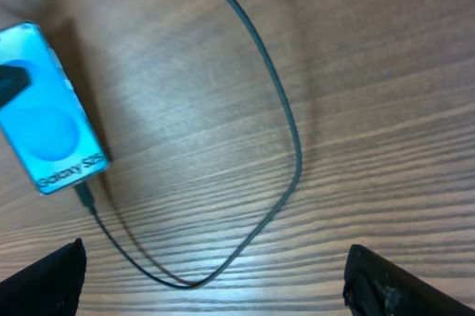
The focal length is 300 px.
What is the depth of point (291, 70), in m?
0.204
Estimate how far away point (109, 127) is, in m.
0.284
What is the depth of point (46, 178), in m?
0.278
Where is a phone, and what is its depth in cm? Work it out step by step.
Pixel: (42, 120)
Endpoints: (0, 126), (71, 84)
Apparent span = sqrt((71 - 0)**2 + (126 - 84)**2) = 82 px
True span ~ 7.2 cm
Distance from the camera = focal length * true span / apparent span = 300 * 7.2 / 82 = 26.3 cm
